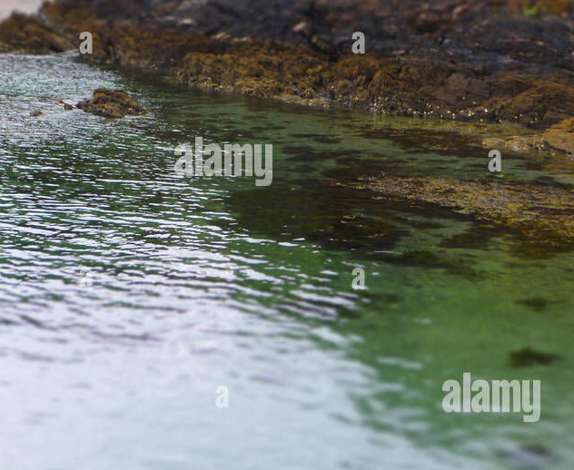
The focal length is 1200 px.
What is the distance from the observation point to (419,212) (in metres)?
19.1

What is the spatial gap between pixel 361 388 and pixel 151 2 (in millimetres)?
38061

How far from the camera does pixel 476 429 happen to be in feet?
36.9

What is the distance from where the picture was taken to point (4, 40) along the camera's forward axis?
138 ft

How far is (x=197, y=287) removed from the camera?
1497cm

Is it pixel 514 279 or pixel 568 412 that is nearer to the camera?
pixel 568 412

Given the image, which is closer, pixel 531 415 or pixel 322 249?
pixel 531 415

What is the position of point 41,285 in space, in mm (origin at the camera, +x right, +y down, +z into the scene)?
(-3058, 629, 14872)

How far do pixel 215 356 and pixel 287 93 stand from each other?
19812mm

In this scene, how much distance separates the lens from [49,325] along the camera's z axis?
13493 mm

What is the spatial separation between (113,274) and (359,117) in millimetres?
14418

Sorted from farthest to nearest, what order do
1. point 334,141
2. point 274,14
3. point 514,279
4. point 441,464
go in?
point 274,14 → point 334,141 → point 514,279 → point 441,464

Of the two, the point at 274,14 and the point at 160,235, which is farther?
the point at 274,14

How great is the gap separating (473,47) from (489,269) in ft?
59.0

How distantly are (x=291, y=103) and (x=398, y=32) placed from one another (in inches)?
264

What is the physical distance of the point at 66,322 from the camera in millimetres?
13588

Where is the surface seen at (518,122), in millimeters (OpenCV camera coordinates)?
(5328, -2616, 28061)

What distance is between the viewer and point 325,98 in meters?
31.1

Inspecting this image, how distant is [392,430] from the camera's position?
11.2 metres

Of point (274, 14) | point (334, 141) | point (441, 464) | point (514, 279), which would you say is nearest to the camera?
point (441, 464)

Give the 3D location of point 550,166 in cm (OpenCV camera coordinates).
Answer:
(499, -130, 2307)

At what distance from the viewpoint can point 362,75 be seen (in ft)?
102

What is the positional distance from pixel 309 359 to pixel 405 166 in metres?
10.6
